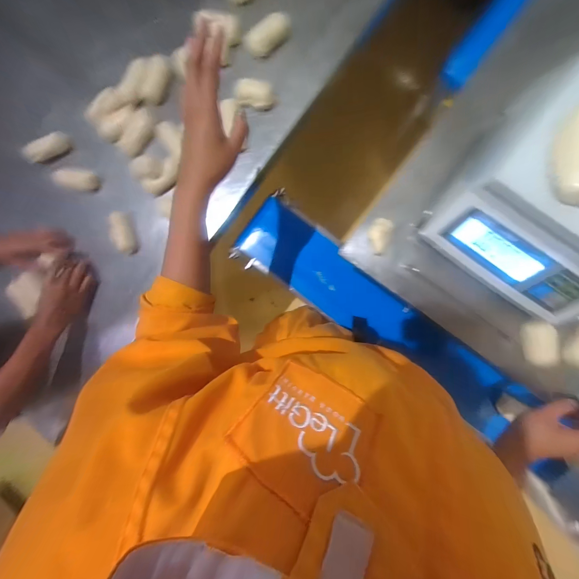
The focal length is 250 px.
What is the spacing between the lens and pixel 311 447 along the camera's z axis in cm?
16.6

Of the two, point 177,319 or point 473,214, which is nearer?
point 177,319

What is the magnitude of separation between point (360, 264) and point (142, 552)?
42.7cm

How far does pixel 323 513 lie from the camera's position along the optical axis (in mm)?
141

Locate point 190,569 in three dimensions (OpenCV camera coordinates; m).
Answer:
(-0.043, 0.122, 0.111)

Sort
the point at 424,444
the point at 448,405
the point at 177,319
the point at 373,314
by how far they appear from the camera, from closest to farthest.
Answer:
1. the point at 424,444
2. the point at 448,405
3. the point at 177,319
4. the point at 373,314

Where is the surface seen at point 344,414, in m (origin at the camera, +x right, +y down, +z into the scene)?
(0.040, 0.091, 0.186)

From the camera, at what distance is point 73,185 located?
1.812 ft

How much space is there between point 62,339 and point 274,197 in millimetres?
588

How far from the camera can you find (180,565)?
4.28 inches

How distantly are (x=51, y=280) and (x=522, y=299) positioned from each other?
0.851 meters

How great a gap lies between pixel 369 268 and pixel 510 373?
1.000 ft

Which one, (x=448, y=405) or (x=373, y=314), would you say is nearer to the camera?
(x=448, y=405)

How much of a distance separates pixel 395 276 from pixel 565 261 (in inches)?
8.23

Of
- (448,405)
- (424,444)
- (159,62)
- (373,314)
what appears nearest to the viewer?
(424,444)

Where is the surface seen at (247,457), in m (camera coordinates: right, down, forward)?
(-0.025, 0.100, 0.151)

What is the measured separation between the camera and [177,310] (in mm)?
323

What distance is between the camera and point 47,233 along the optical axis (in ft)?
2.101

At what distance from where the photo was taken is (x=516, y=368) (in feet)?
1.410

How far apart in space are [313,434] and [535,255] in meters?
0.393

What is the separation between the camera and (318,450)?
166 millimetres

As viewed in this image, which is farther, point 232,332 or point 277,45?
point 277,45

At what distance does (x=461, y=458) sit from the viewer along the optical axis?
0.199 meters
